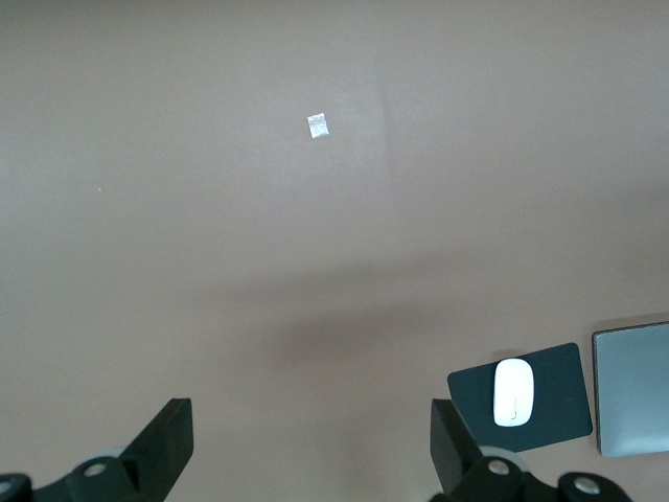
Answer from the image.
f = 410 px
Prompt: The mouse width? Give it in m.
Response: Around 0.058 metres across.

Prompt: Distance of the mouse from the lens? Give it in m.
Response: About 0.610 metres from the camera.

